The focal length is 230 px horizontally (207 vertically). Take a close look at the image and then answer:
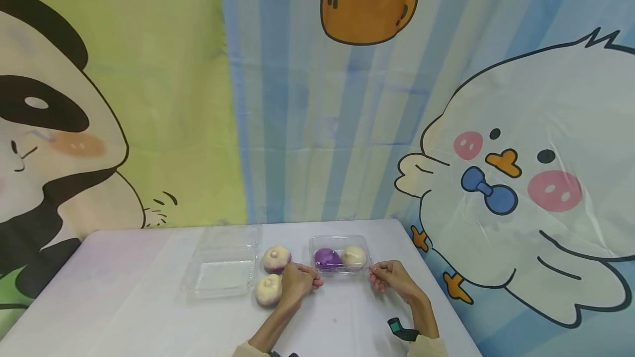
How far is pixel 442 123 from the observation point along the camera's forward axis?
0.65 metres

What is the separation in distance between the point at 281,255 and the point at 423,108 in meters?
0.59

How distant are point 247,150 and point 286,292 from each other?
0.38 meters

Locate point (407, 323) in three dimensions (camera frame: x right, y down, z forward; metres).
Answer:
(0.221, 0.406, 0.589)

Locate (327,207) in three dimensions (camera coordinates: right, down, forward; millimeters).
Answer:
(26, 106, 788)

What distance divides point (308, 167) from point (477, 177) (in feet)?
1.46

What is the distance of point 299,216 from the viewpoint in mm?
791

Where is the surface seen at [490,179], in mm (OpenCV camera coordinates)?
(413, 0, 561)

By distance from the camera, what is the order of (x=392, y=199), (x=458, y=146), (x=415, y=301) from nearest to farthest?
(x=415, y=301), (x=458, y=146), (x=392, y=199)

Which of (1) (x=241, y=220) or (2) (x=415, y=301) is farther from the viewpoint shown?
(1) (x=241, y=220)

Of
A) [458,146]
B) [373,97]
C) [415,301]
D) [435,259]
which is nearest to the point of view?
[415,301]

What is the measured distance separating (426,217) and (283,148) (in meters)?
0.54

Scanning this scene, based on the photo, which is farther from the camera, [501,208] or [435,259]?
[435,259]

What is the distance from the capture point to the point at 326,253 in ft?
2.15

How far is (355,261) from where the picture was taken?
2.116 ft

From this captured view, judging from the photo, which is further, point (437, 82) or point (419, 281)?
point (419, 281)

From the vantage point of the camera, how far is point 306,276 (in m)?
0.54

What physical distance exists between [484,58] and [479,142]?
0.720 feet

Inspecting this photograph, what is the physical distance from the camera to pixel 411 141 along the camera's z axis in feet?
2.26

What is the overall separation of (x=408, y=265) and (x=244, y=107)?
2.217 ft

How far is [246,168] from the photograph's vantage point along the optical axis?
623 mm

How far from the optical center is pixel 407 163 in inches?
29.13

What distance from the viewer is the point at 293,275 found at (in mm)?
531
